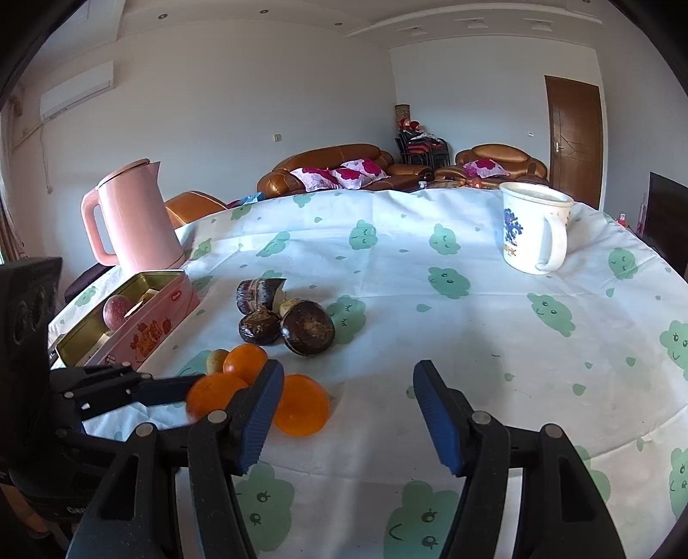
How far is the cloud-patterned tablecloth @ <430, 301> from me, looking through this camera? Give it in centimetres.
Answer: 24.4
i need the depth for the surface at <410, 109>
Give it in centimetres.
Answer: 361.7
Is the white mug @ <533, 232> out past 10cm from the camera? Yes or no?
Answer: Yes.
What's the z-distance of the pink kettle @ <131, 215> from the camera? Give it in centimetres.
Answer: 33.1
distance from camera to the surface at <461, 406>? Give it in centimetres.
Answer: 7.9
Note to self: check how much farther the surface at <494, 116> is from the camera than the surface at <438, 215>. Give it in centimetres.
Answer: 240.7
